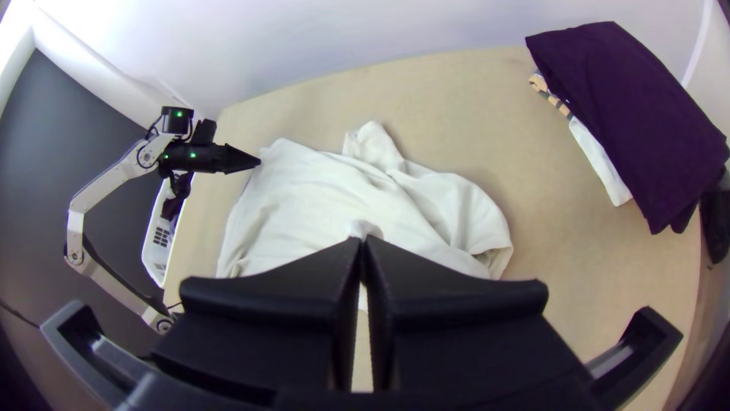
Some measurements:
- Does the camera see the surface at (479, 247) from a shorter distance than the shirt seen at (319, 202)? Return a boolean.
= true
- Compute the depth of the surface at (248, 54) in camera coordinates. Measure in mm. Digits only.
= 657
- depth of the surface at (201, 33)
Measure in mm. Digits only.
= 571
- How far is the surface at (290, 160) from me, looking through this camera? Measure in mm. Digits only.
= 507
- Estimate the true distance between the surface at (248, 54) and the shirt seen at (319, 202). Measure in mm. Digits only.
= 534
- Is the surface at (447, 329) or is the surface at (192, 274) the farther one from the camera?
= surface at (192, 274)
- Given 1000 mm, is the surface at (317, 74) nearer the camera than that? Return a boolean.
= true
